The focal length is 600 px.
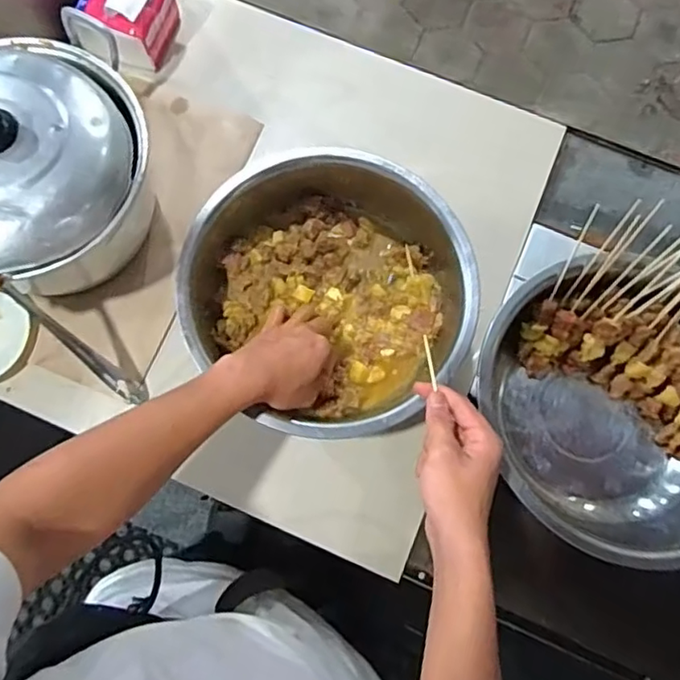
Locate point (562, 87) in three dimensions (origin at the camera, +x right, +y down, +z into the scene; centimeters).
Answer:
(69.6, -79.5, 186.1)

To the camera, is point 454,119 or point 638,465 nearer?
point 638,465

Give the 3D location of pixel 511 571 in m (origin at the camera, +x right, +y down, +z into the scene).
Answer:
(0.194, 0.262, 0.701)

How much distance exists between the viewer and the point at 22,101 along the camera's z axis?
0.544 m

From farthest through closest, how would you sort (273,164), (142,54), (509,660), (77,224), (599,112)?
(599,112), (509,660), (142,54), (273,164), (77,224)

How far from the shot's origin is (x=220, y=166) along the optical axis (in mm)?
740

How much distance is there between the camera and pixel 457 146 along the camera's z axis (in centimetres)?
77.0

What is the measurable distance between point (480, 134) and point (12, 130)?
1.792 ft

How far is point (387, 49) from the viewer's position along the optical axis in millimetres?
1875

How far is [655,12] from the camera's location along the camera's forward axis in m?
1.933

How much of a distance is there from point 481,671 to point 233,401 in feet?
0.895

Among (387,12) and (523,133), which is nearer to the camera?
(523,133)

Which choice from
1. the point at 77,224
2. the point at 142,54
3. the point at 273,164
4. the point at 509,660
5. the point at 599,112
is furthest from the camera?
the point at 599,112

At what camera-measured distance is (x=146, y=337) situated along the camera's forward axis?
68.8cm

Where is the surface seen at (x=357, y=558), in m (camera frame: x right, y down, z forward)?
(0.018, 0.228, 0.645)

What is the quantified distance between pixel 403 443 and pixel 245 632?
0.278 metres

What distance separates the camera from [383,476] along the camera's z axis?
26.00 inches

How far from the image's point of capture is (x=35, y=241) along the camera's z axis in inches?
20.56

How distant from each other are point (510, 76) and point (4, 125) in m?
1.700

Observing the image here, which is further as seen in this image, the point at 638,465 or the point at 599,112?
the point at 599,112

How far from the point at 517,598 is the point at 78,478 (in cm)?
50.7

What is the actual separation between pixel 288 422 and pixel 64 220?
0.913 ft

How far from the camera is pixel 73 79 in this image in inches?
22.43
